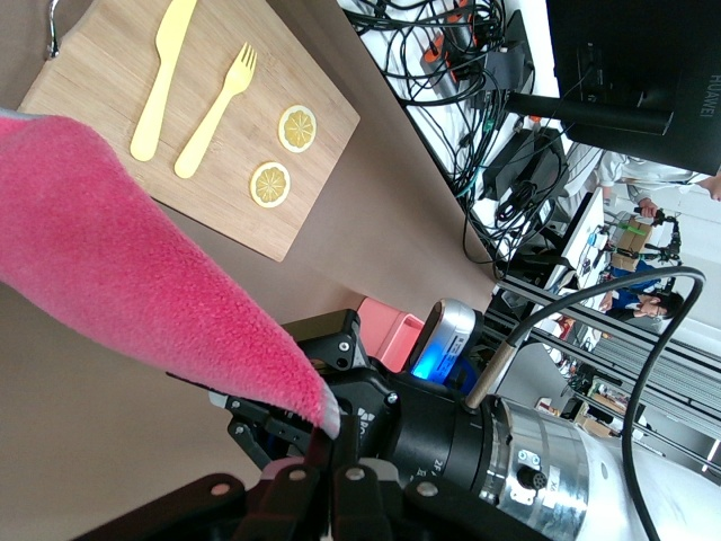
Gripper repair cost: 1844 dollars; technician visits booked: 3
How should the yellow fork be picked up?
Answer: Gently, by its handle
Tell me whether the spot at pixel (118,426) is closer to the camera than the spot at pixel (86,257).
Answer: no
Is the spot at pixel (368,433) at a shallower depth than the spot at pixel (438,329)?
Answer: yes
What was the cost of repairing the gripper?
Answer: The gripper repair cost 1844 dollars.
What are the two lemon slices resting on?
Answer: The lemon slices are on a wooden cutting board.
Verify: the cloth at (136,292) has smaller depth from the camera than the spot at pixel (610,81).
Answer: yes
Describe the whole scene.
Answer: A robot gripper holds a fuzzy pink cloth above a brownish table, where a board carries yellow cutlery and slices of citrus. Nearby are a pink container, a tangle of black cables and the back of a monitor. People and shelving can be seen in the background of the busy workspace.
